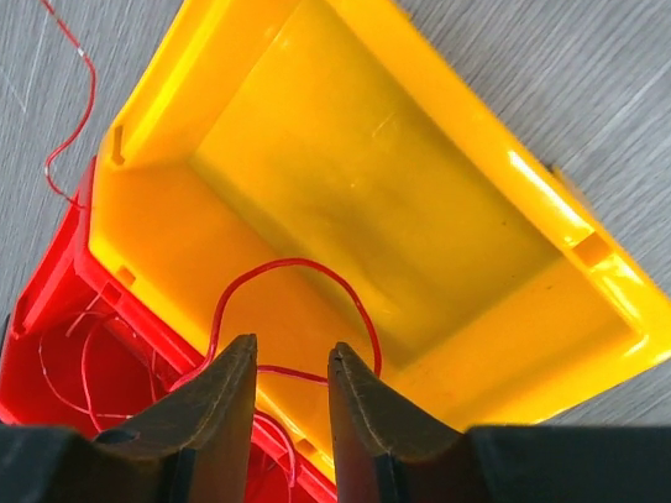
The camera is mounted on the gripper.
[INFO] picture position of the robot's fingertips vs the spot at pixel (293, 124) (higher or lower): lower
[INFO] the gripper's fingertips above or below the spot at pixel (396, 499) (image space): above
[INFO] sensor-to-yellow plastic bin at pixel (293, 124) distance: 20.5 centimeters
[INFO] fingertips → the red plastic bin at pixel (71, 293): 15.1 centimeters
